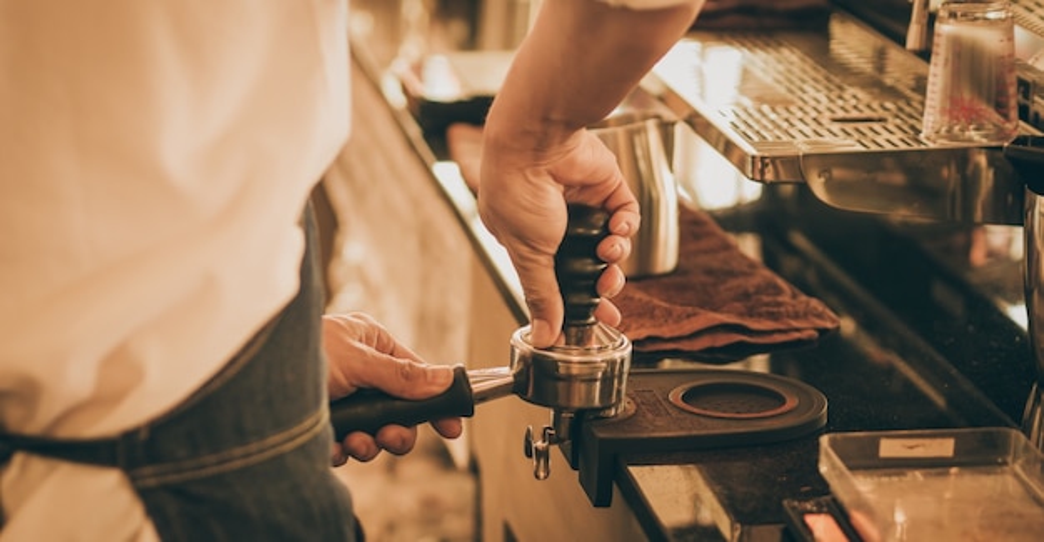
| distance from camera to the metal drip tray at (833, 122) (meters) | 1.56 |
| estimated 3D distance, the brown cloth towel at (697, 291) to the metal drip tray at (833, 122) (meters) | 0.16 |
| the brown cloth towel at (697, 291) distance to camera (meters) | 1.58 |
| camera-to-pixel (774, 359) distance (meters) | 1.45 |
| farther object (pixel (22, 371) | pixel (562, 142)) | pixel (562, 142) |
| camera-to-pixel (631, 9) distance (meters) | 1.06 |
